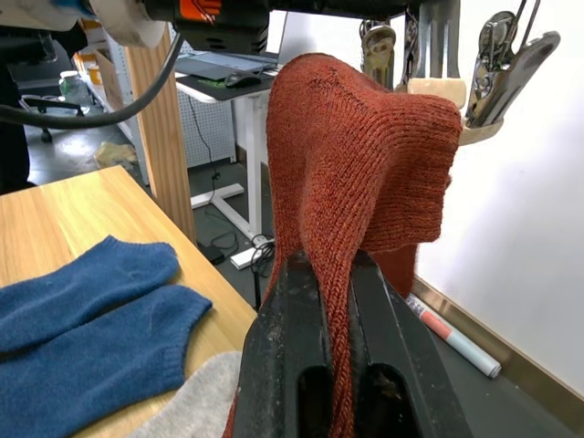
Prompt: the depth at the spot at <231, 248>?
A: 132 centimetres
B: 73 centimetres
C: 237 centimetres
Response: A

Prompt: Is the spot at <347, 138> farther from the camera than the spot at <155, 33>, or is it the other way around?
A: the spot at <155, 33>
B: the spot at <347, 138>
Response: A

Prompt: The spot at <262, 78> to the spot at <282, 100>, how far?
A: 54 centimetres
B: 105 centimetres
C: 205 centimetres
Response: B

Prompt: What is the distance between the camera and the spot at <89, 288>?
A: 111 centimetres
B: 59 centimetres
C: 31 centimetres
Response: C

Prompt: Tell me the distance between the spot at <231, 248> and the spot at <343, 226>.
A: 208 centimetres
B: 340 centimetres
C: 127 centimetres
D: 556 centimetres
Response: C

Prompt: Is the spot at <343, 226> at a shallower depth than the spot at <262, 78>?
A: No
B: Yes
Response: B

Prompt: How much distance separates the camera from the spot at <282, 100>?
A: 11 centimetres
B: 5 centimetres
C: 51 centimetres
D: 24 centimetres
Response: A

